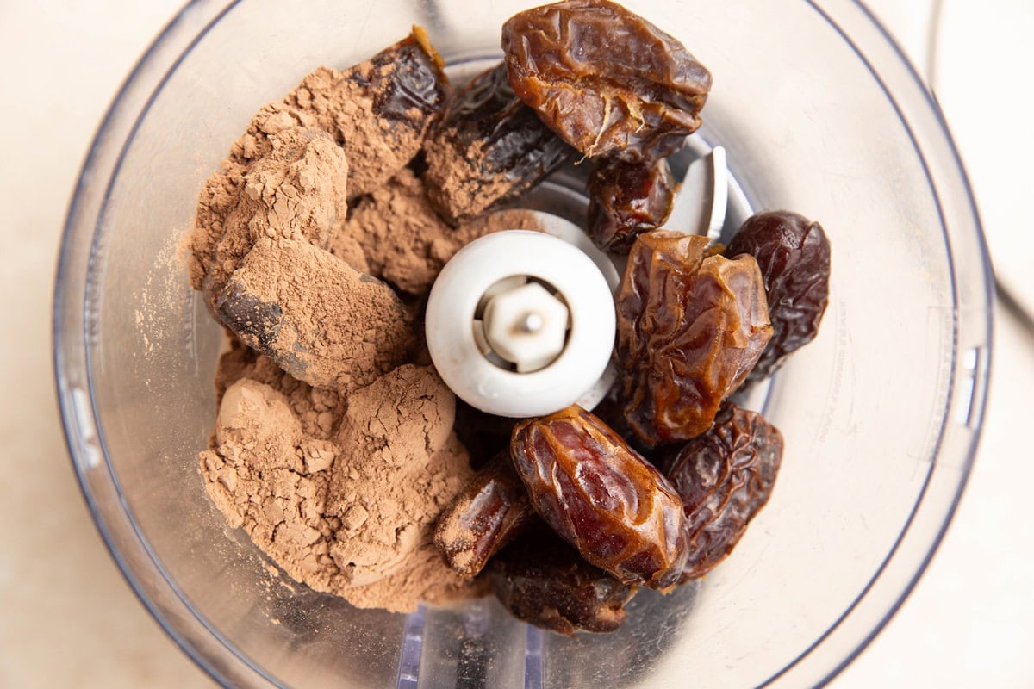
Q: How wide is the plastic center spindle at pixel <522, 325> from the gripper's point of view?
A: 37 millimetres
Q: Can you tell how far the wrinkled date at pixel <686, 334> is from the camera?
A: 196 millimetres
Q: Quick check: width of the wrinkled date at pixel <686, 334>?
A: 30 millimetres
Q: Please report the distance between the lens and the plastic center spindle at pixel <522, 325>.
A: 183 millimetres
